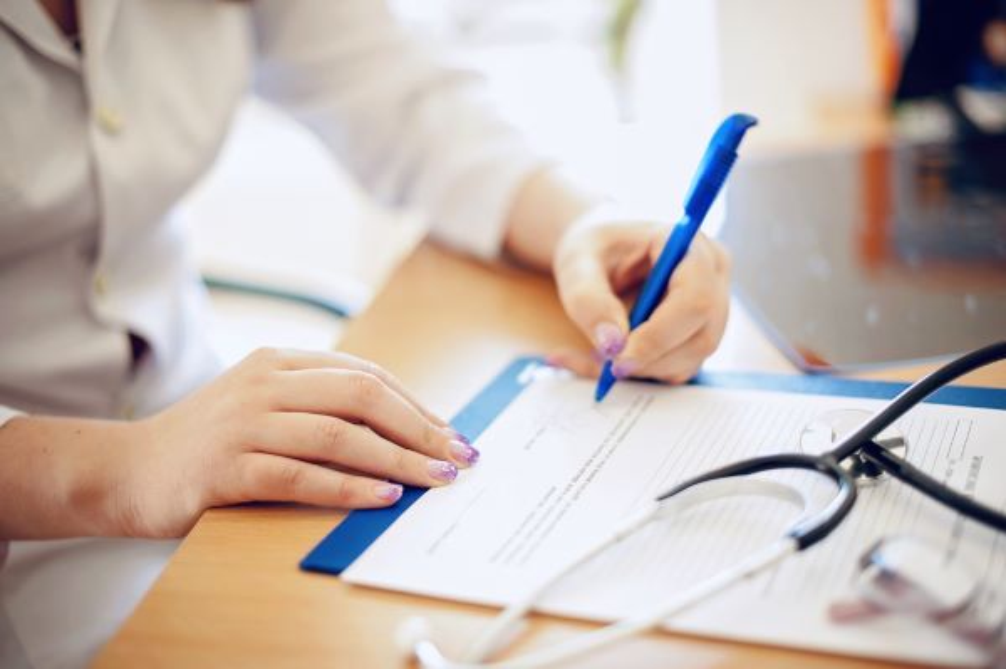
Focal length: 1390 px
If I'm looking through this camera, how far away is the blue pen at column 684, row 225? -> It's about 0.613 m away.
